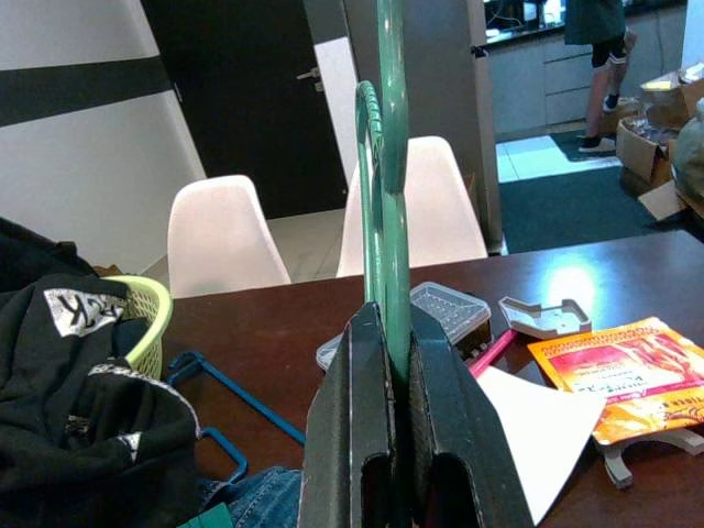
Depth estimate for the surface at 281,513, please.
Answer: About 271 mm.
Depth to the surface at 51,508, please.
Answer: Close to 261 mm.
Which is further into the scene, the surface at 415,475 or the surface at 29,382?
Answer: That would be the surface at 29,382.
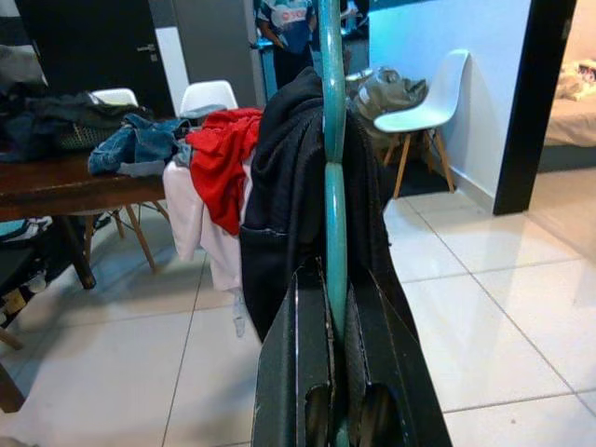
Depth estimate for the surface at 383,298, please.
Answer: About 82 mm.
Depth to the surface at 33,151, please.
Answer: Close to 994 mm.
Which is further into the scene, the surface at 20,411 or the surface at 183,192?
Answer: That would be the surface at 20,411.
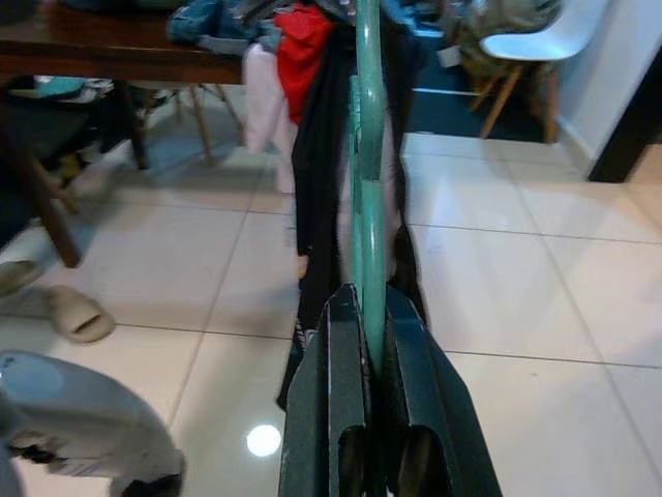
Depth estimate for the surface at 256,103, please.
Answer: About 855 mm.
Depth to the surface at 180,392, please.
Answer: Close to 1017 mm.
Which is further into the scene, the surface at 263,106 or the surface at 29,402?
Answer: That would be the surface at 263,106.
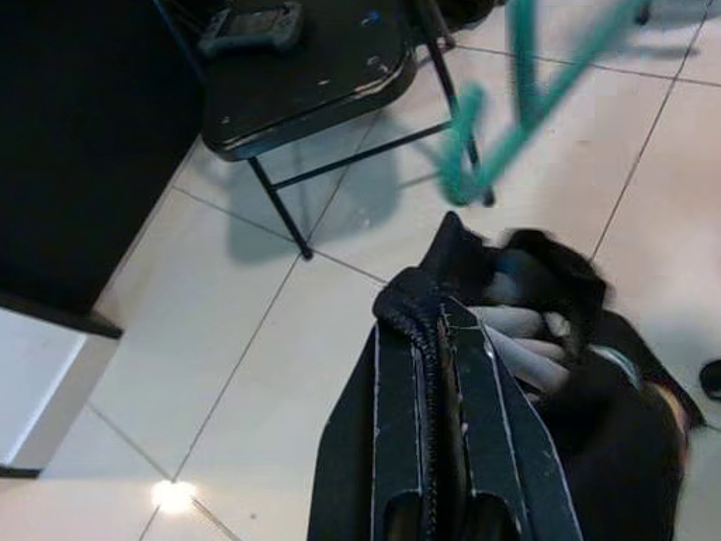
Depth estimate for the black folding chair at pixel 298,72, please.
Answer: About 879 mm.
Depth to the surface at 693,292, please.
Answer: Close to 844 mm.
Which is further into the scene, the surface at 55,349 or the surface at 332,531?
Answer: That would be the surface at 55,349.
